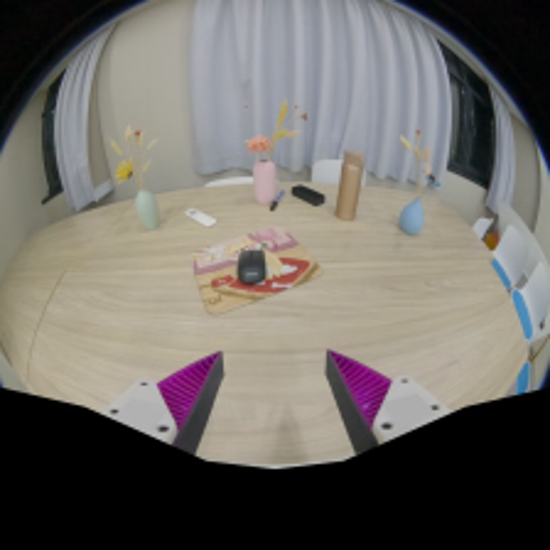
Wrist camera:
Looking at the point at (381, 347) and the point at (217, 209), the camera sits closer to the point at (381, 347).
Weighing the point at (217, 305) against the point at (362, 276) for camera distance, the nearer is the point at (217, 305).
In this image, the depth of the point at (261, 367) is roughly 31.4 cm.
A string stretched from the point at (396, 286) to the point at (217, 305) would measure 39.0 cm.
